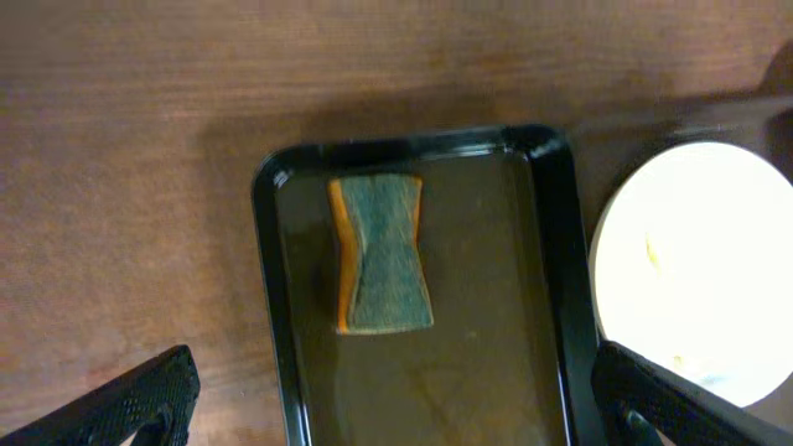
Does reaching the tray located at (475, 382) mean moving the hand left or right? Looks like right.
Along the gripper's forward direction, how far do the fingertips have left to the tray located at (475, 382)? Estimated 124 millimetres.
